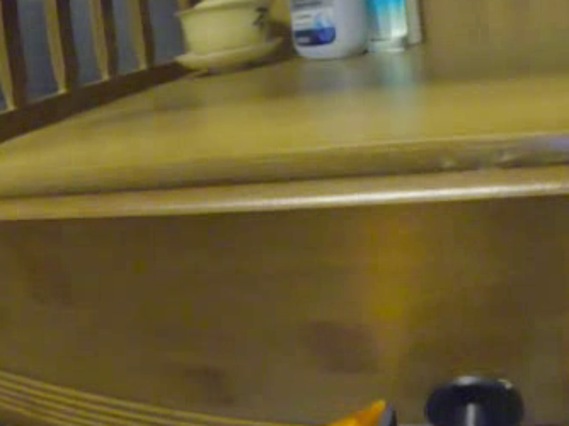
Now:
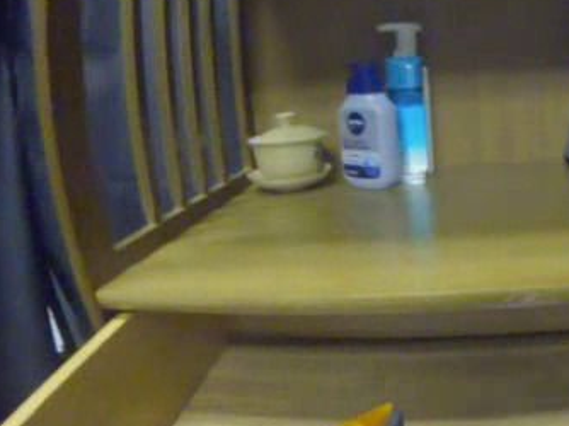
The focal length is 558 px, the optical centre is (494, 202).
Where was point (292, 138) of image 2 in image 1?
[223, 2]
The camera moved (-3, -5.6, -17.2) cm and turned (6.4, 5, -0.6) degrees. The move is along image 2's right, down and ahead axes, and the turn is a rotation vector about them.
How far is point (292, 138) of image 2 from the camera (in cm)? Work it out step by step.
In image 1: (223, 2)
Lens distortion: too large to triangulate
Depth ≈ 52.8 cm
